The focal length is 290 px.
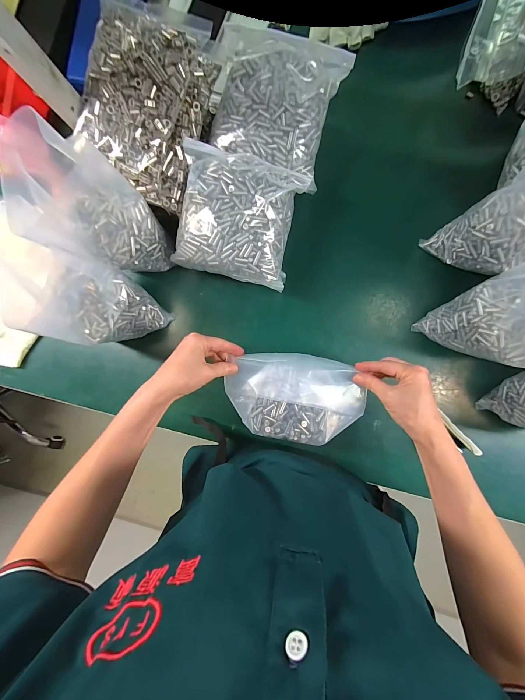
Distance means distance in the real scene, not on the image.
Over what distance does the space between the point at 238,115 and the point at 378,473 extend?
580 mm

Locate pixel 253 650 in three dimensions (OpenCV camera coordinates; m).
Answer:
(-0.004, 0.140, 0.134)

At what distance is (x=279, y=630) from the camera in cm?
14.1

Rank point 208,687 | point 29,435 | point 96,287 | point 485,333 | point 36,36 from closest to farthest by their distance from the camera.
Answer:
point 208,687, point 485,333, point 96,287, point 36,36, point 29,435

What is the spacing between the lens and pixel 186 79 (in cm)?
39.0

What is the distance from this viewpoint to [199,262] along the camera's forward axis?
443 mm

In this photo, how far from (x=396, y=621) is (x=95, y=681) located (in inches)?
5.84

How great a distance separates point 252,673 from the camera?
0.416ft

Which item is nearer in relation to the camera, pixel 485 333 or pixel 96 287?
pixel 485 333

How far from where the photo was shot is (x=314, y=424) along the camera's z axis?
389mm

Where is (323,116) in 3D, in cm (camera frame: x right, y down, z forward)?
(8.7, -33.5, 41.4)

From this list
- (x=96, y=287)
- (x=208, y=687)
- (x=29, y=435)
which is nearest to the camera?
(x=208, y=687)

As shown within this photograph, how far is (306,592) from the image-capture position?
0.518ft

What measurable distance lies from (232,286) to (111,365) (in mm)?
255

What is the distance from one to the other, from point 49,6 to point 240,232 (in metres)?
0.57

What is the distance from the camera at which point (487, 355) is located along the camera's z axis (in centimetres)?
39.7

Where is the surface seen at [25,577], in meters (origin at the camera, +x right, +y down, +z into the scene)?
(-0.191, 0.184, 0.233)

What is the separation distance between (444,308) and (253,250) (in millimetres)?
301

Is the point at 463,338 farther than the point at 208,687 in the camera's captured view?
Yes

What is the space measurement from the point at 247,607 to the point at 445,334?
434mm

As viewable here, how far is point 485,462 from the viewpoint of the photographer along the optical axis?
450 mm

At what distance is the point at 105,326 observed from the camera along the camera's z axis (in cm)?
42.6

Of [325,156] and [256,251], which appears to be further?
[325,156]
